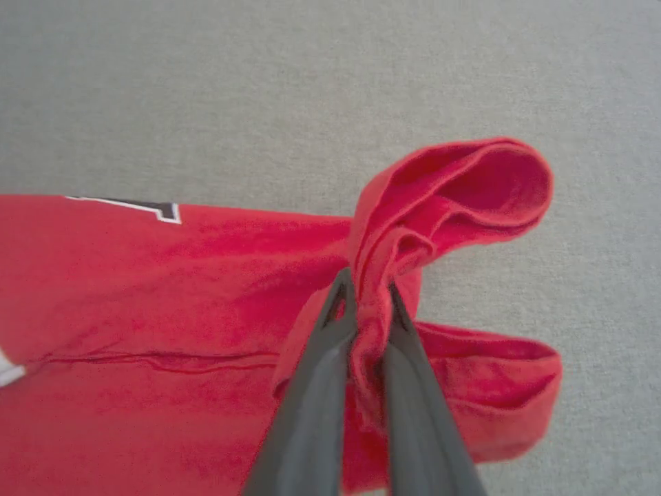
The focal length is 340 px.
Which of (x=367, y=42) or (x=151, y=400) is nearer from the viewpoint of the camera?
(x=151, y=400)

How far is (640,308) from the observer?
186 millimetres

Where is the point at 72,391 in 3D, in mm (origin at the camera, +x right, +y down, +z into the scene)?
(-118, 66, 159)

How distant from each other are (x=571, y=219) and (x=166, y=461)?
0.827 ft

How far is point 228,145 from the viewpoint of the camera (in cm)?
21.3

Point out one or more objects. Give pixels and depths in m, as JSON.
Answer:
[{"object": "red T-shirt", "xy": [151, 289], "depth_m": 0.169}]

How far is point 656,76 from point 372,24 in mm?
238

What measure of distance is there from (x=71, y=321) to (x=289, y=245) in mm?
107

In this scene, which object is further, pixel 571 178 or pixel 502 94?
pixel 502 94

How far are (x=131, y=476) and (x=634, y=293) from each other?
0.278 m

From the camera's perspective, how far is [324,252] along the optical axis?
6.93 inches

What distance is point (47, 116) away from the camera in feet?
0.726

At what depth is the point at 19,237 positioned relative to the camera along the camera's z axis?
17.3cm

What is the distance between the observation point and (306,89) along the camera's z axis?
23.0 cm

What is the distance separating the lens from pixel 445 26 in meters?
0.260

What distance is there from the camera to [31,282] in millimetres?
165

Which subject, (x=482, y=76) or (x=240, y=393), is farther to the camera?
(x=482, y=76)

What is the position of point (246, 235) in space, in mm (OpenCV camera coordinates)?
(-43, -6, 182)
